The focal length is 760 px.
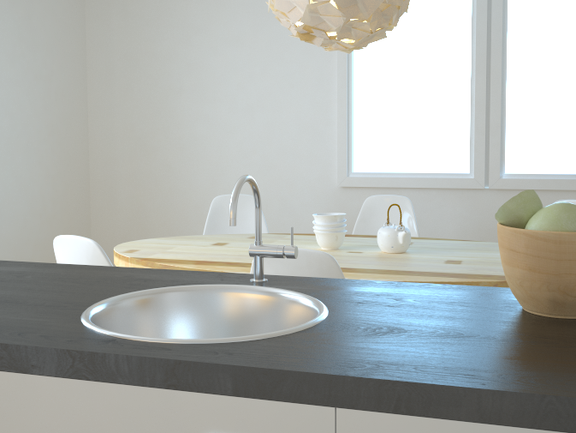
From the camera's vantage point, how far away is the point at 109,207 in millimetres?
5526

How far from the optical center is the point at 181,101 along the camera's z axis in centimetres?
527

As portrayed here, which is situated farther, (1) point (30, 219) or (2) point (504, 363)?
(1) point (30, 219)

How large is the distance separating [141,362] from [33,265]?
0.80 m

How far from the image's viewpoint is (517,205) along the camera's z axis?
123 cm

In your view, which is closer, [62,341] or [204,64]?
[62,341]

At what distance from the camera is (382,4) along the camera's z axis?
2.96 meters

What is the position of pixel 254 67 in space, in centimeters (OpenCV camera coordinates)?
(-23, -101, 508)

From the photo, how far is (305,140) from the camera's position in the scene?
5032 millimetres

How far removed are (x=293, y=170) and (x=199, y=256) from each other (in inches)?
77.5

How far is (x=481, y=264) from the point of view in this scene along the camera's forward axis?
9.83 ft

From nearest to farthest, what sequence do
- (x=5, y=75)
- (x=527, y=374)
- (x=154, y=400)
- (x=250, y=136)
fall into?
(x=527, y=374) < (x=154, y=400) < (x=5, y=75) < (x=250, y=136)

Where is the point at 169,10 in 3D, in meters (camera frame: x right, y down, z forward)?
(-0.83, -1.43, 5.22)

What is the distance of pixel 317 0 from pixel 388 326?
2.01 metres

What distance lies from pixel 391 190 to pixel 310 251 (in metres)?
2.72

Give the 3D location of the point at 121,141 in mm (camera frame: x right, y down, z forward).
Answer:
(-1199, -544, 5437)

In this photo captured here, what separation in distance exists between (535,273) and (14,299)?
0.89 m

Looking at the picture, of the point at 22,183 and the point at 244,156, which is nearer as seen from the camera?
the point at 22,183

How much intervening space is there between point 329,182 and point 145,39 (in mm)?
1666

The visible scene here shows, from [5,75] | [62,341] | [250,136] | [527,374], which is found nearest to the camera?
[527,374]

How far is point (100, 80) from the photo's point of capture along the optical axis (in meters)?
5.44

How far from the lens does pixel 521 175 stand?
4.62m

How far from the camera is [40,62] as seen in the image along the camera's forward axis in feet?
16.2
